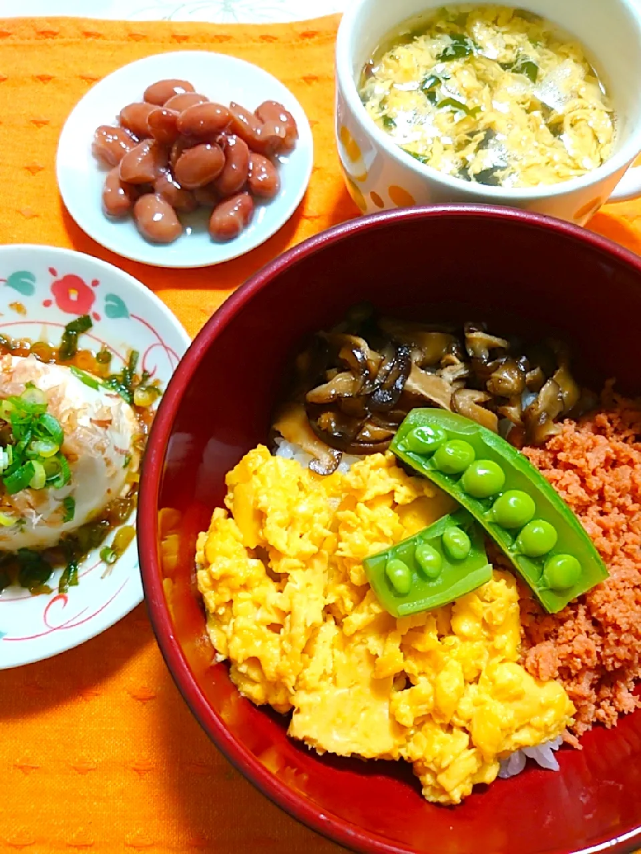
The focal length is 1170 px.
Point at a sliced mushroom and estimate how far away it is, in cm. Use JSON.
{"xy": [306, 438], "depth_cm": 35.3}
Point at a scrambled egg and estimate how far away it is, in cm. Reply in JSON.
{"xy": [350, 635], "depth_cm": 31.6}
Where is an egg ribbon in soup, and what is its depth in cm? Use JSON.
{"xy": [491, 97], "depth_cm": 36.5}
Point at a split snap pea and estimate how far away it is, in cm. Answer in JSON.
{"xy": [505, 503], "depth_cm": 31.2}
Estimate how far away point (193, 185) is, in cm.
39.6
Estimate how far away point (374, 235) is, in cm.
32.4
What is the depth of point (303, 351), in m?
0.353
